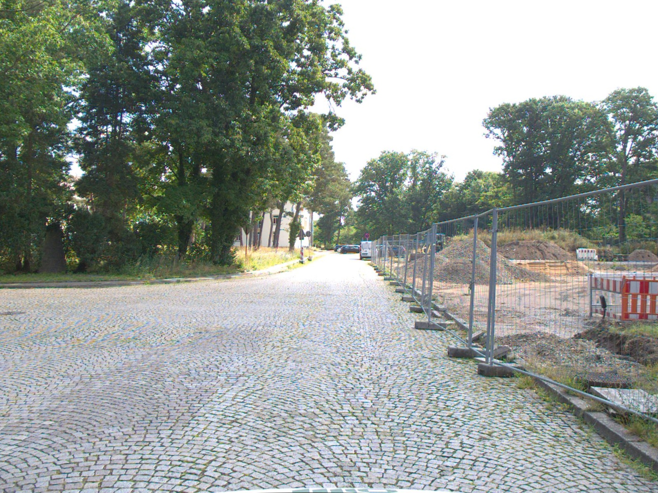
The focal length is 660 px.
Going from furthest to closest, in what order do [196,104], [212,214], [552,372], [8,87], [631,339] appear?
1. [212,214]
2. [196,104]
3. [8,87]
4. [631,339]
5. [552,372]

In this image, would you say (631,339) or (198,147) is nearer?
(631,339)

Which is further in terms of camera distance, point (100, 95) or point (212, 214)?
point (212, 214)

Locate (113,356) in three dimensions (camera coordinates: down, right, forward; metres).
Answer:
(1.40, -2.88, 8.79)

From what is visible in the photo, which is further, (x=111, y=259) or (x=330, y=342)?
(x=111, y=259)

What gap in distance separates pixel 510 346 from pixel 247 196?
1072 inches

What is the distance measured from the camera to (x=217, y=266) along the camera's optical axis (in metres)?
36.2

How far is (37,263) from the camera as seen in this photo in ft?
99.4

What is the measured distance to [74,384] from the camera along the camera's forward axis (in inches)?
282

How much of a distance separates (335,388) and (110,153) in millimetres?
30555

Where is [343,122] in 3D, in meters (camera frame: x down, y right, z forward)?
(-6.90, 0.84, 38.74)

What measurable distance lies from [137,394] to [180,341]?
390 centimetres

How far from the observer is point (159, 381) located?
7.19 metres

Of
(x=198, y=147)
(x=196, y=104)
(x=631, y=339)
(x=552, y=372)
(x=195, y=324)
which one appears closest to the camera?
(x=552, y=372)

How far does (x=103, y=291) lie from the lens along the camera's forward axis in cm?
2201

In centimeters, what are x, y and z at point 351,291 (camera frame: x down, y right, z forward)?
(142, 73, 2214)

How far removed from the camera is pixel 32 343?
997 centimetres

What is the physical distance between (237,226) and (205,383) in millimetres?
30936

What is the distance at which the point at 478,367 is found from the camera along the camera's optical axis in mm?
8559

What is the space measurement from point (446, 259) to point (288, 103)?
13477 millimetres

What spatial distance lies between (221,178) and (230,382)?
2942 centimetres

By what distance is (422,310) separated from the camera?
16.4 m

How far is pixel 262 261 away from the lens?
146ft
